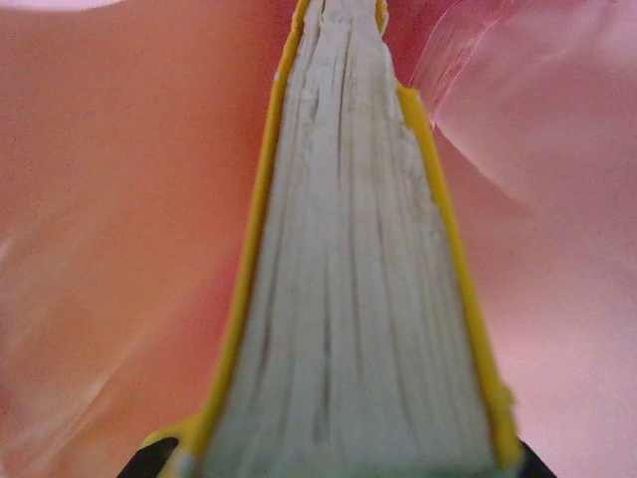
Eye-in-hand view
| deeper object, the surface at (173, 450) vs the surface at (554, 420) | the surface at (554, 420) |
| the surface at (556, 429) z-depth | 15 cm |
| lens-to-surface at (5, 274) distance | 14 cm |
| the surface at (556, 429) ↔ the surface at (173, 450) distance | 15 cm |
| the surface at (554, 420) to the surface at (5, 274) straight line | 21 cm |
